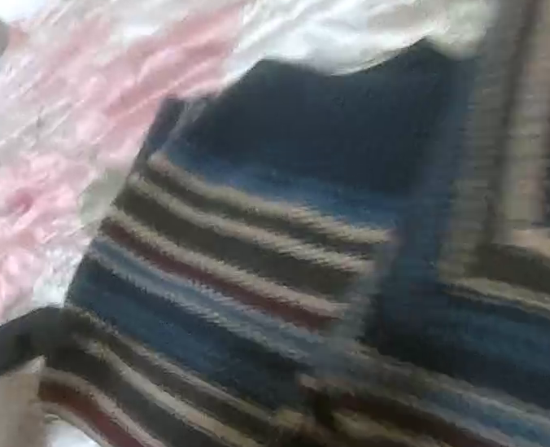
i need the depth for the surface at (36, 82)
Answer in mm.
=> about 622 millimeters
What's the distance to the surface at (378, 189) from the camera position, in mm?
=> about 245 millimeters
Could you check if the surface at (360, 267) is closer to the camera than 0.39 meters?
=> yes
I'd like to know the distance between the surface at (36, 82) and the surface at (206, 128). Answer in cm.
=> about 43 centimeters
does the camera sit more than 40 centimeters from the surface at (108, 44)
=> yes
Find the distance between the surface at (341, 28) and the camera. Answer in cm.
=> about 33 centimeters
